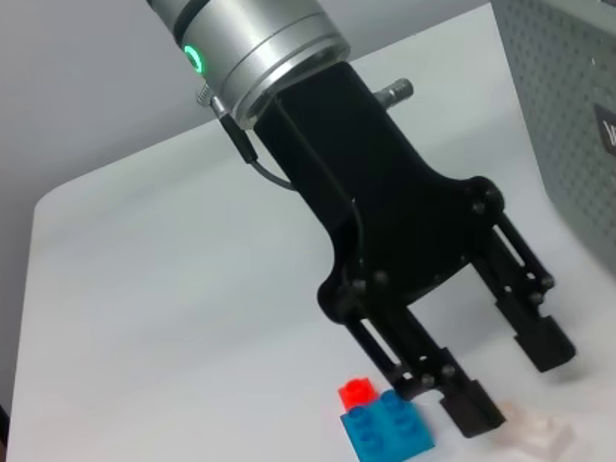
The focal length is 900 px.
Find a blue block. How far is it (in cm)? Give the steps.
Location: (387, 431)
Opposite edges: (352, 446), (418, 415)
Size in the image = sqrt((418 - 352)^2 + (446 - 415)^2) = 73 px
Actual size: about 3.2 cm
Depth = focal length * actual size / size in the image = 900 * 3.2 / 73 = 39.5 cm
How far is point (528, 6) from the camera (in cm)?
38.8
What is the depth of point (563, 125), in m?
0.410
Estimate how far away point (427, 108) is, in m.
0.676
